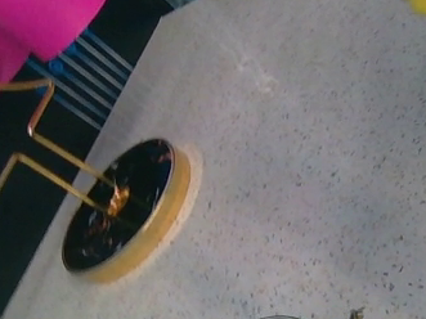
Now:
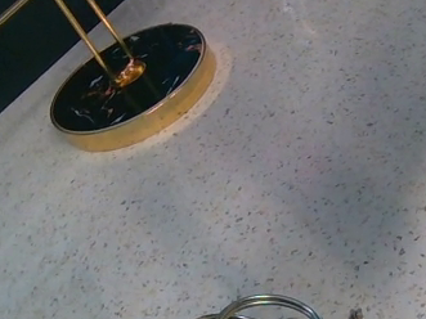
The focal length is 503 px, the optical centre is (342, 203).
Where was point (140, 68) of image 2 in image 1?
[126, 192]
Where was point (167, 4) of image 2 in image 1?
[136, 123]
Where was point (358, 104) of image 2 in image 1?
[318, 158]
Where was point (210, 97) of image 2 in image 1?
[192, 196]
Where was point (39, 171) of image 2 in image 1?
[69, 316]
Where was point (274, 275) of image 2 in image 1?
out of view
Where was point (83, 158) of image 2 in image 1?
[101, 292]
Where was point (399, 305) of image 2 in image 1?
out of view
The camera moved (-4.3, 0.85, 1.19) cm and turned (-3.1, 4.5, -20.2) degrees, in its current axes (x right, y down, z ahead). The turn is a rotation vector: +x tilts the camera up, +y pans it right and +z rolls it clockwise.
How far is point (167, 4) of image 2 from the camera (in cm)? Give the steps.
In image 1: (136, 123)
Lens distortion: small
With the camera's turn undone = (136, 123) rotated by (3.1, -4.5, 20.2) degrees = (134, 15)
Disparity in x = 134 - 167 = -33 px
Pixels from centre = 134 - 342 = -208 px
Depth = (focal length · move right - pixels from centre · move ahead) / disparity = (503 · (-4.3) - (-208) · 1.19) / (-33) = (-2162.9 - (-247.52)) / (-33) = -1915.38 / (-33) = 58.0 cm
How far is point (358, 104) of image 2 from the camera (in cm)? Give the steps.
In image 1: (318, 158)
Lens distortion: small
With the camera's turn undone = (318, 158) rotated by (3.1, -4.5, 20.2) degrees = (301, 118)
Disparity in x = 301 - 358 = -57 px
Pixels from centre = 301 - 342 = -41 px
Depth = (focal length · move right - pixels from centre · move ahead) / disparity = (503 · (-4.3) - (-41) · 1.19) / (-57) = (-2162.9 - (-48.79)) / (-57) = -2114.11 / (-57) = 37.1 cm
